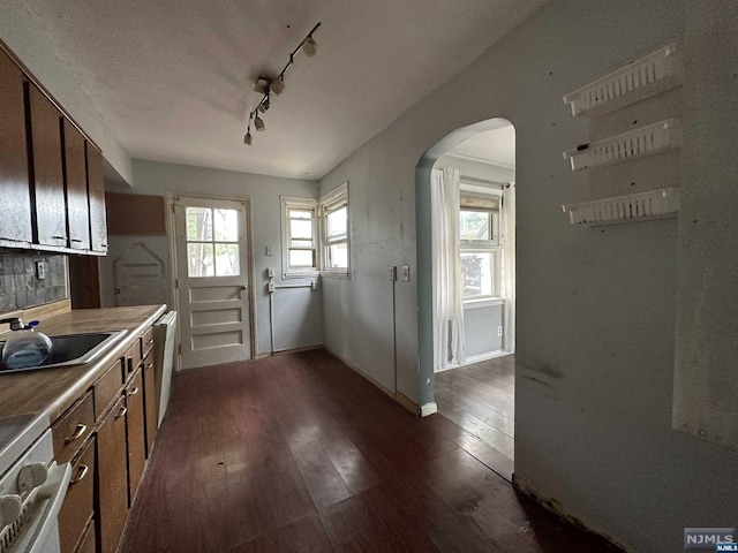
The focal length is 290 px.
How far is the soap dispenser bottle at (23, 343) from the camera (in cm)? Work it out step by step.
Opposite edges: (18, 317), (18, 369)
Real size ≈ 21.1 cm
Size in the image = 369 - 317 = 52 px
Distance from the camera = focal length × real size / size in the image = 290 × 21.1 / 52 = 117.7 cm
